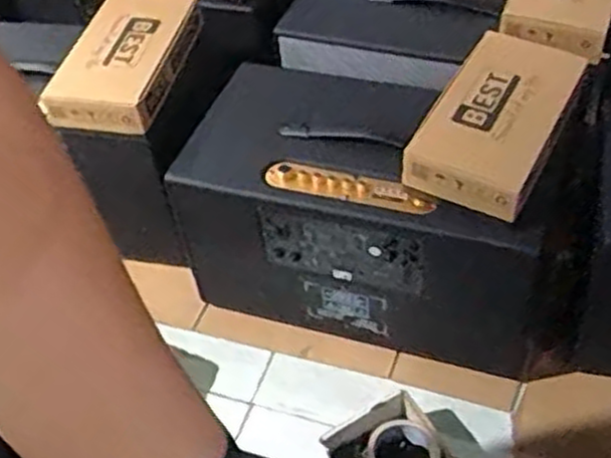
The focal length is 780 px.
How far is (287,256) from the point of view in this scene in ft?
3.534

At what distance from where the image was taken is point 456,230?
0.951 meters

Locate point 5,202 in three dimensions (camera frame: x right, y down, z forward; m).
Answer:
(-0.101, -0.009, 0.265)

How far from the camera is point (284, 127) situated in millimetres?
1099

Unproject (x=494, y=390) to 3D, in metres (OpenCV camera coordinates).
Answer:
(0.262, 0.223, 1.081)

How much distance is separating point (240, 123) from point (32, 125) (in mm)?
853

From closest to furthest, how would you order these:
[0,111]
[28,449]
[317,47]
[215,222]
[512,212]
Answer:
[0,111]
[28,449]
[512,212]
[215,222]
[317,47]

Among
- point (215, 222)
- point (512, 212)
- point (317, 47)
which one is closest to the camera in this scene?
point (512, 212)

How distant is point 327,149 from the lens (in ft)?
3.465

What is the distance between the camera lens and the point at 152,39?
1142 mm

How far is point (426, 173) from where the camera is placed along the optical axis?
93.0 cm

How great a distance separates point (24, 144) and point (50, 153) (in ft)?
0.035

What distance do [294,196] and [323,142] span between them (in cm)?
10.0

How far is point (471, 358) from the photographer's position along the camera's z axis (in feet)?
3.539

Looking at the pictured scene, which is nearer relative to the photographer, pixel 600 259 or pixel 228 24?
pixel 600 259

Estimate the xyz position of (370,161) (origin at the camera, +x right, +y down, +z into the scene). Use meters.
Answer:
(0.084, -0.088, 1.015)

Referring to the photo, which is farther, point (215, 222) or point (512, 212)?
point (215, 222)

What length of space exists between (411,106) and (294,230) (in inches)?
9.17

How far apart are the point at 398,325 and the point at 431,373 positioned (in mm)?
94

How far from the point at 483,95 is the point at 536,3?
0.238 m

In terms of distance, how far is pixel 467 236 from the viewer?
946mm

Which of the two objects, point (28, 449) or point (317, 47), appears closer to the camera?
point (28, 449)

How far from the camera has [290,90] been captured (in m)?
1.155
